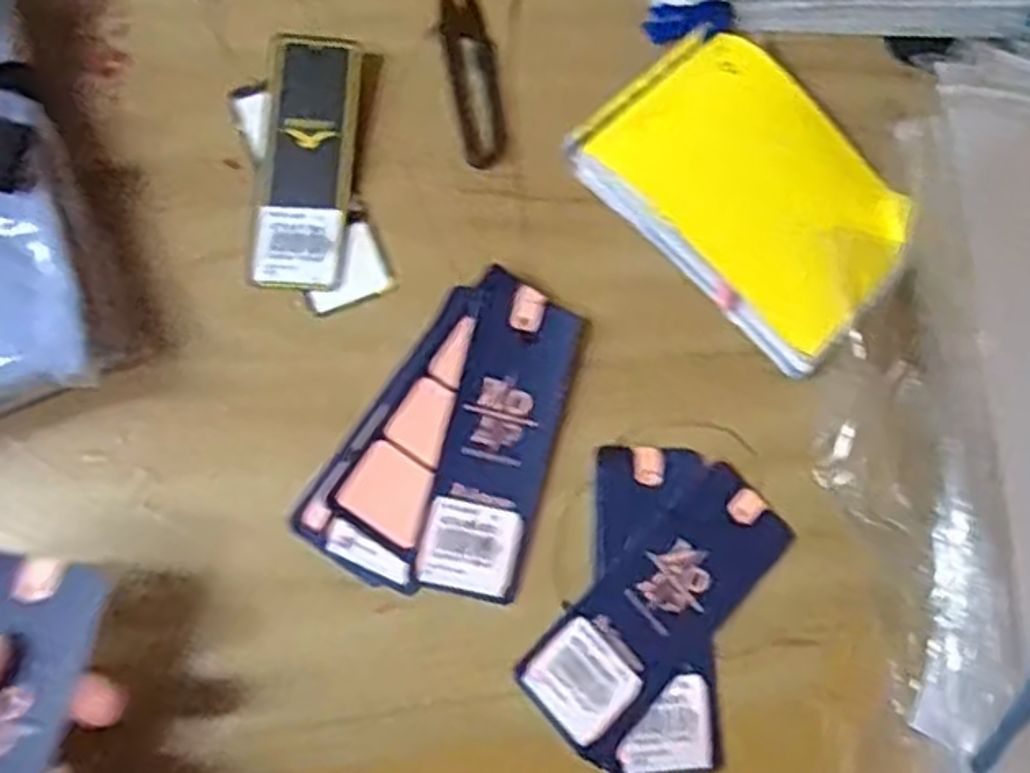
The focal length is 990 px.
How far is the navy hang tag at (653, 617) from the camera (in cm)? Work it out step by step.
Opposite edges: (783, 519), (581, 757)
Physical size ~ 12.4 cm
Size in pixels = sqrt((783 - 581)**2 + (757 - 519)**2) = 312 px
Depth = focal length * physical size / size in pixels = 990 * 12.4 / 312 = 39.3 cm
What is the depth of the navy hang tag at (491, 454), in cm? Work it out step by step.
Opposite edges: (535, 286), (465, 595)
Physical size ~ 12.9 cm
Size in pixels = sqrt((535 - 465)**2 + (595 - 286)**2) = 317 px
Depth = focal length * physical size / size in pixels = 990 * 12.9 / 317 = 40.3 cm
